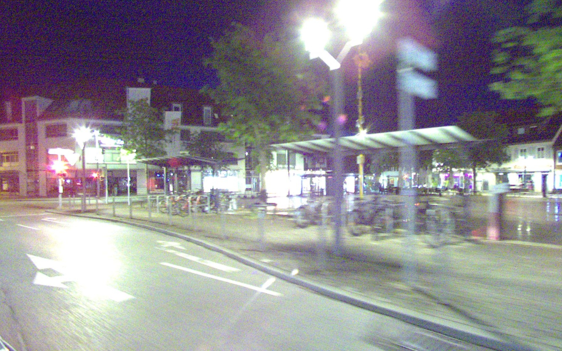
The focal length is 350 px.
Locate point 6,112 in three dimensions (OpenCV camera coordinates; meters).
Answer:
(-39.45, -8.70, 50.82)

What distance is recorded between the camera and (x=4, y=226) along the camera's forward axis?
44.5 ft

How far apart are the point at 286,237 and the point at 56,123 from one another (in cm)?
4945

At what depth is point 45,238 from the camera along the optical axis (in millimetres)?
10122

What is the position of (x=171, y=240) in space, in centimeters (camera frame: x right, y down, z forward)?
(-298, 173, 949)

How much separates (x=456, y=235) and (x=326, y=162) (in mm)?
58737

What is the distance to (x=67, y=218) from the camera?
17251mm

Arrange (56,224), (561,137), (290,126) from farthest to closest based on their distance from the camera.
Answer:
(561,137)
(56,224)
(290,126)

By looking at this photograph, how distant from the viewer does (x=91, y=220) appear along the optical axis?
15936 mm

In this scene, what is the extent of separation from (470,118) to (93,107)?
47975 millimetres

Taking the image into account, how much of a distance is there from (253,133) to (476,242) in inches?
350

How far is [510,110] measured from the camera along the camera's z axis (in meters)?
50.4

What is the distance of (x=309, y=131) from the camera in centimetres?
1337

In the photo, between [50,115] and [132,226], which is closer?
[132,226]

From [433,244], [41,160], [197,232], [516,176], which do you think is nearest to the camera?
[433,244]

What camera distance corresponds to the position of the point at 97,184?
53.9 metres

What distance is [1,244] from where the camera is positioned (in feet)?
30.1

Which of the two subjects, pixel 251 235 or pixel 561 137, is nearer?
pixel 251 235

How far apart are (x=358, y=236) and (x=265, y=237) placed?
7.69 feet

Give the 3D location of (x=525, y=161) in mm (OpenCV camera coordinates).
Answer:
(31252, -1772, 44004)

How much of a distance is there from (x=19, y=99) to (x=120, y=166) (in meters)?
21.7

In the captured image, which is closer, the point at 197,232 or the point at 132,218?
the point at 197,232

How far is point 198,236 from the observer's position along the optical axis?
9338 mm
